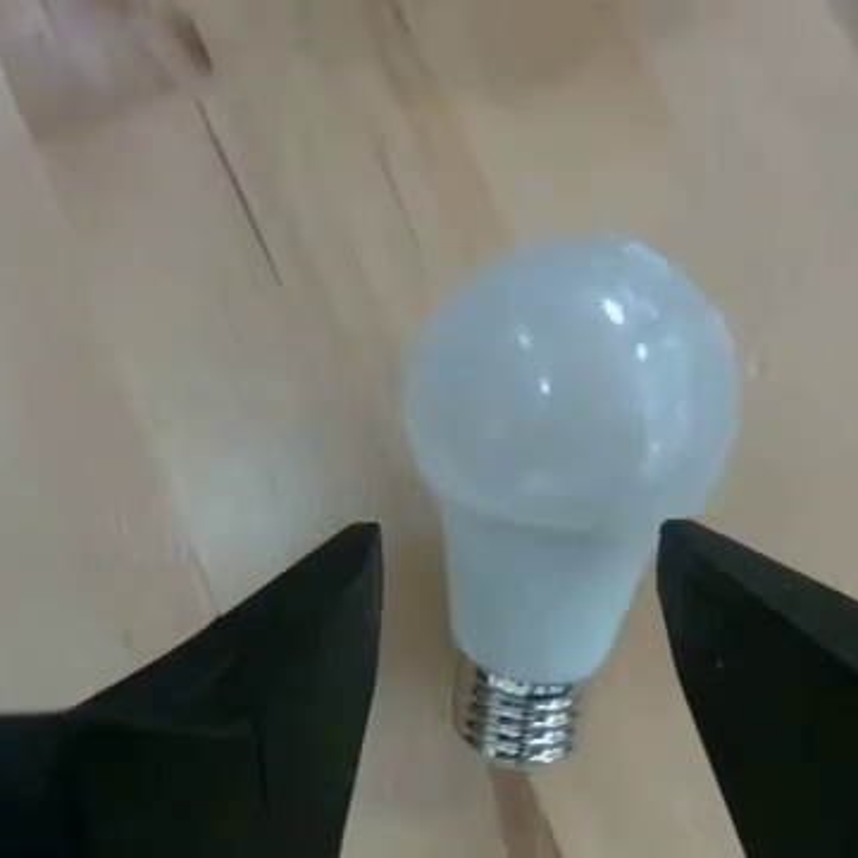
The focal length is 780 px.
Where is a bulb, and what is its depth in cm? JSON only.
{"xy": [537, 437], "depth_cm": 14.8}
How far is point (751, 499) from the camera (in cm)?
16.5
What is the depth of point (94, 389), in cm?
17.2
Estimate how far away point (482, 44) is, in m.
0.180
